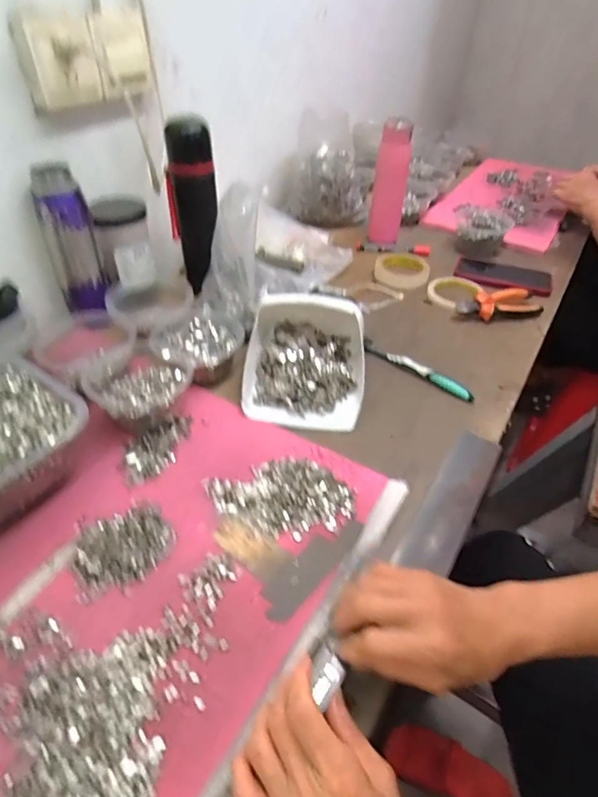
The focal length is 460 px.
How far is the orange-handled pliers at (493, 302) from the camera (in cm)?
75.0
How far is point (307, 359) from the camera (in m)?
0.55
